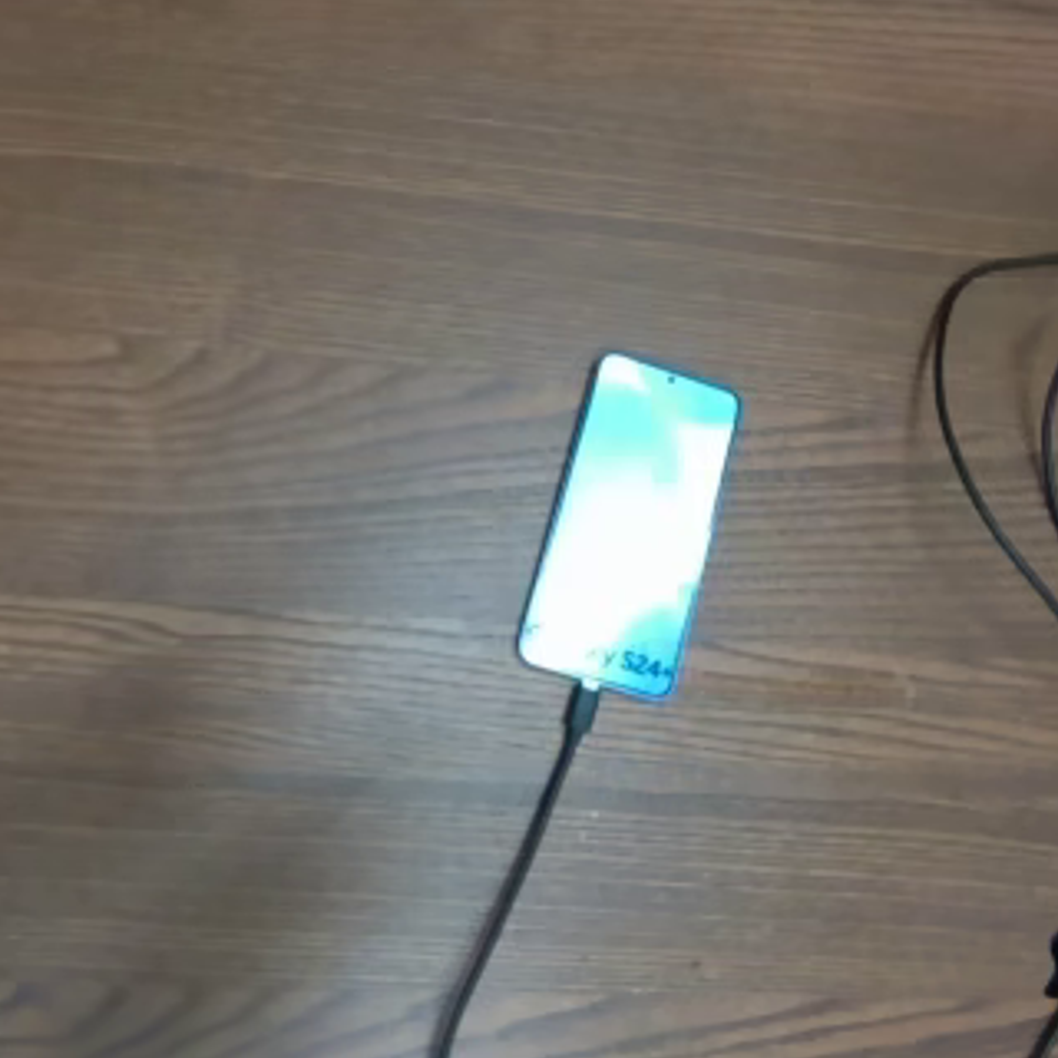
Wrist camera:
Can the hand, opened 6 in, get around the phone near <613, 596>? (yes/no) yes
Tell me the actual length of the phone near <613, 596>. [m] ~0.155 m
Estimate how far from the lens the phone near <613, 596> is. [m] ~0.506 m
